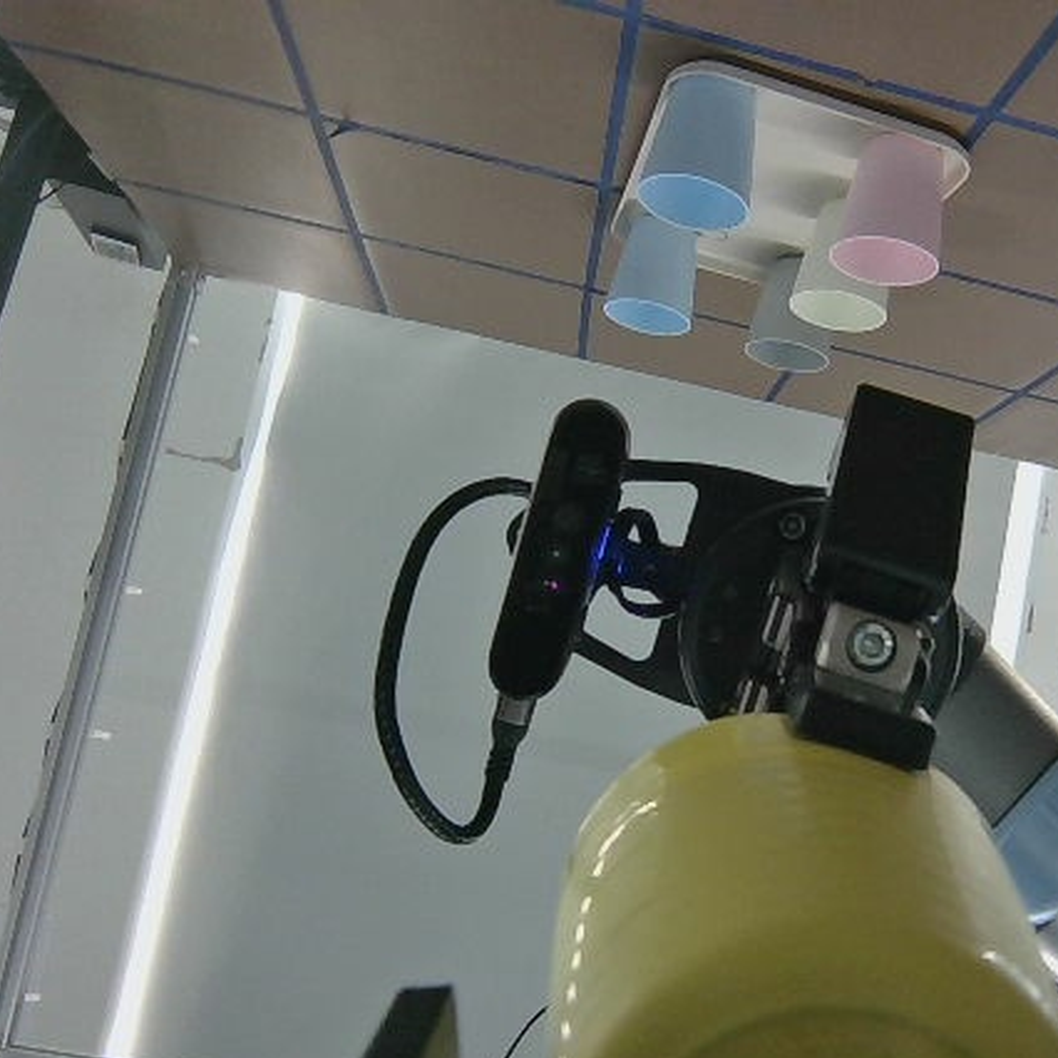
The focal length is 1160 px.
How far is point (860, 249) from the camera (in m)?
0.807
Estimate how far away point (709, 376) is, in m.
1.420
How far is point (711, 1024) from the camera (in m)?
0.117
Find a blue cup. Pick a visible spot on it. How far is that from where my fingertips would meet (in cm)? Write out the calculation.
Where the fingertips would meet: pixel (787, 1012), depth ~ 16.0 cm
Blue cup: pixel (694, 185), depth ~ 78.0 cm
Ahead = object depth - fingertip depth = 78.0 - 16.0 = 62.0 cm
Right of the fingertips ~ -1.8 cm
Down from the fingertips ~ -33.5 cm
Total distance = sqrt(ahead**2 + right**2 + down**2) = sqrt(62.0**2 + (-1.8)**2 + (-33.5)**2) = 70.5 cm
